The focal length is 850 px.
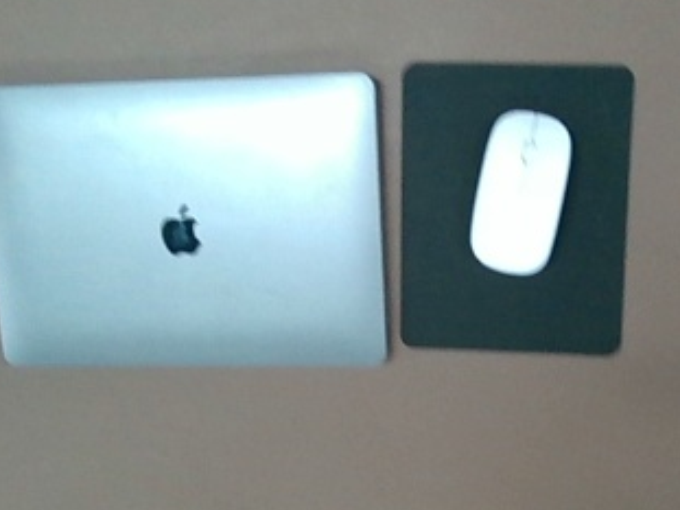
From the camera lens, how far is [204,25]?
25.32 inches

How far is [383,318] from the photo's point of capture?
2.077 ft

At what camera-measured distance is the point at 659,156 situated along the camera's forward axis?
574mm

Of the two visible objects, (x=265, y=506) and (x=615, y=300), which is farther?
(x=265, y=506)

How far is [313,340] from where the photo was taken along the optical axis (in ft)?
2.13

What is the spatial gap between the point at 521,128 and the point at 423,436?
0.24m

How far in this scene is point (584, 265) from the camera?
596 millimetres

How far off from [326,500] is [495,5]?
1.286ft

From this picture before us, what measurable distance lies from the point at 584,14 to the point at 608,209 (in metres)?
0.14

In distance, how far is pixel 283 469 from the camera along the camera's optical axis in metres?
0.67

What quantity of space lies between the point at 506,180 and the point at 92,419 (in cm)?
37.7

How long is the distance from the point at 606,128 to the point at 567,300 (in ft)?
0.42

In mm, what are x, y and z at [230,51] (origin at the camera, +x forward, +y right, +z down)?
(641, -76, -146)

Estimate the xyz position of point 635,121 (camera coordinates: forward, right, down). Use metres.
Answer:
(0.576, 0.207, -0.095)

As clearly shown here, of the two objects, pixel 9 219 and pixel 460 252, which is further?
pixel 9 219

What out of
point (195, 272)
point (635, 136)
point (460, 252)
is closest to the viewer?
point (635, 136)

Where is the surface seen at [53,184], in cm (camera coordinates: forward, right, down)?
(68.2, -21.1, -5.2)

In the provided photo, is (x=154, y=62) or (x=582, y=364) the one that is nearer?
(x=582, y=364)

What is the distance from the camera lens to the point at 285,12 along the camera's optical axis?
62.7 centimetres

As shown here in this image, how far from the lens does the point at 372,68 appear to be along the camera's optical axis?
0.62 m

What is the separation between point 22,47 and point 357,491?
1.365 ft

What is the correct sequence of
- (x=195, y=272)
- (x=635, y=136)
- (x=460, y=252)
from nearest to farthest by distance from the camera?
(x=635, y=136), (x=460, y=252), (x=195, y=272)

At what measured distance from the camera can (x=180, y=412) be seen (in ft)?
2.25
